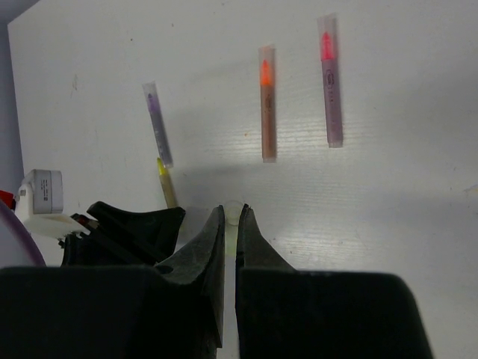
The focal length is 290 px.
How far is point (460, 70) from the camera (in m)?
0.223
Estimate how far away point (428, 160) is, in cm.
24.0
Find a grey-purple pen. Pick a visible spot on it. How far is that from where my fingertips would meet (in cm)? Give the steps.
Where the fingertips would meet: pixel (234, 214), depth ≈ 14.9 cm
Grey-purple pen: pixel (327, 22), depth ≈ 27.2 cm
Forward = object depth − fingertip depth = 27.2 − 14.9 = 12.3 cm
Right of the fingertips ≈ 8.3 cm
Down from the fingertips ≈ -16.3 cm
Distance = √(forward² + right² + down²) = √(12.3² + 8.3² + (-16.3)²) = 22.0 cm
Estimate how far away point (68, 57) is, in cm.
51.6
